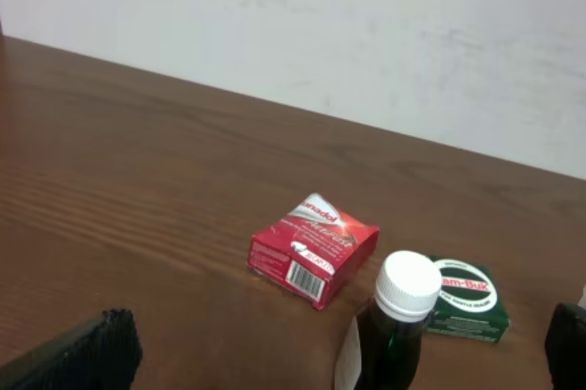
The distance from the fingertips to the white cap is twelve centimetres.
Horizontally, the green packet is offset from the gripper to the right.
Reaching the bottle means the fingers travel two centimetres right, ten centimetres down and eight centimetres forward.
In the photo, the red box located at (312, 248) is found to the left of the gripper.
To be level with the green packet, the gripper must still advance seventeen centimetres.
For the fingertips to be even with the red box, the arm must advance nineteen centimetres.
